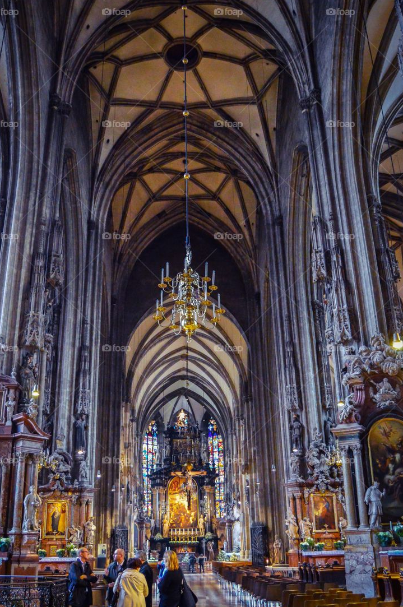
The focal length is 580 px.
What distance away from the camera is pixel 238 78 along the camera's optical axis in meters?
23.7

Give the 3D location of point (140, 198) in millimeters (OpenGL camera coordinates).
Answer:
(-3217, 5588, -30661)

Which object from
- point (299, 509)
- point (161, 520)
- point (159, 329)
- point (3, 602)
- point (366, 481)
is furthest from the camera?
point (161, 520)

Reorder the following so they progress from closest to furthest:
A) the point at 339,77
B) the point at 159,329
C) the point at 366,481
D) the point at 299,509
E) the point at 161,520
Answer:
the point at 366,481 < the point at 339,77 < the point at 299,509 < the point at 159,329 < the point at 161,520

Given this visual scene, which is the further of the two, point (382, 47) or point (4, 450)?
point (382, 47)

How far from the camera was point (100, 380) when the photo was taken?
27266mm

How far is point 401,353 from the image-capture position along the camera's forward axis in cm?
1293

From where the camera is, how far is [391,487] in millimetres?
12451

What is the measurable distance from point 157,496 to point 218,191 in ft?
111

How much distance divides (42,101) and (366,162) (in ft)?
31.4

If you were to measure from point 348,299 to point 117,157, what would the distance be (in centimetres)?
1442

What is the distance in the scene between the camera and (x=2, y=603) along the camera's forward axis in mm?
6033

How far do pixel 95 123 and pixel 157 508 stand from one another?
39.6 meters

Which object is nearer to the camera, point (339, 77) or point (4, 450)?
point (4, 450)

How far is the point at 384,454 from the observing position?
12.7 m

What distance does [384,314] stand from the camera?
13.9 metres

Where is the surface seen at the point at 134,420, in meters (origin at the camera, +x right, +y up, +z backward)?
(-5.18, -9.10, -44.48)

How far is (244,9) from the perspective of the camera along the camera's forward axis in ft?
64.4

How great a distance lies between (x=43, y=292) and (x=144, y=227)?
17.3m

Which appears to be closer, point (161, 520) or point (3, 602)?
point (3, 602)

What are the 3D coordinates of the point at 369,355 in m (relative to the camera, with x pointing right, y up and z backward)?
(3.80, -1.19, -13.16)

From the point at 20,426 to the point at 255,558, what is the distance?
18.9m

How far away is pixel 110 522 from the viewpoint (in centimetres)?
2735
